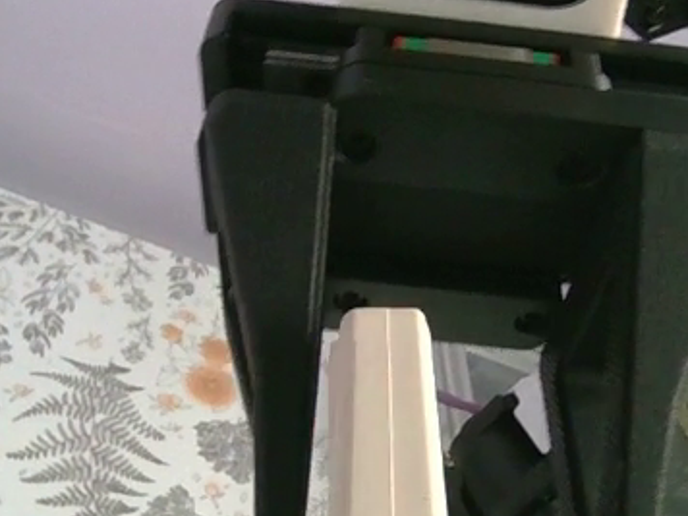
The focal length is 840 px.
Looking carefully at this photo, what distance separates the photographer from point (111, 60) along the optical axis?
0.718 metres

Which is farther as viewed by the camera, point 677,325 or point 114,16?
point 114,16

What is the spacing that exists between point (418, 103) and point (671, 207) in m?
0.044

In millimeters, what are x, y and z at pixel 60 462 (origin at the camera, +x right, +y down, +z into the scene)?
(-180, 131, 532)

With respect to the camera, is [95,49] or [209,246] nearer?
[95,49]

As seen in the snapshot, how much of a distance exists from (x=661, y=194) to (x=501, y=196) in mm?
30

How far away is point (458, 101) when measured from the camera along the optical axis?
138 millimetres

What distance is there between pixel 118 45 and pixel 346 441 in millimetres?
675

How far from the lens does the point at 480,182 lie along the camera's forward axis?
0.495ft

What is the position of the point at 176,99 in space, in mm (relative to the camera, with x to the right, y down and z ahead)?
(-145, -137, 738)

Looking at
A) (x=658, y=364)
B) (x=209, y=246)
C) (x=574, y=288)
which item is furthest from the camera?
(x=209, y=246)

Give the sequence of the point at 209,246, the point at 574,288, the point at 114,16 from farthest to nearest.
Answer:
the point at 209,246
the point at 114,16
the point at 574,288

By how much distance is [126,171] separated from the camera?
77.3 centimetres

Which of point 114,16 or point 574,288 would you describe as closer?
point 574,288

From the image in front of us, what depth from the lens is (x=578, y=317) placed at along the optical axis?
16.3 cm

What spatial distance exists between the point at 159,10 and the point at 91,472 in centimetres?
37.5

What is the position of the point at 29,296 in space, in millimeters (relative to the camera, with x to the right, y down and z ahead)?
(-235, 29, 632)

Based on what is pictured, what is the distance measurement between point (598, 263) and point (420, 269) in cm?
3.8

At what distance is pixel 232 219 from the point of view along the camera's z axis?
0.132 metres

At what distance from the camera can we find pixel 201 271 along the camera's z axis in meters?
0.746

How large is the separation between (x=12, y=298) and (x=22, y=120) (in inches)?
7.75

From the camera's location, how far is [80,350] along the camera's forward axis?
61.1 cm

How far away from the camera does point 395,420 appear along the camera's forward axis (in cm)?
9.3
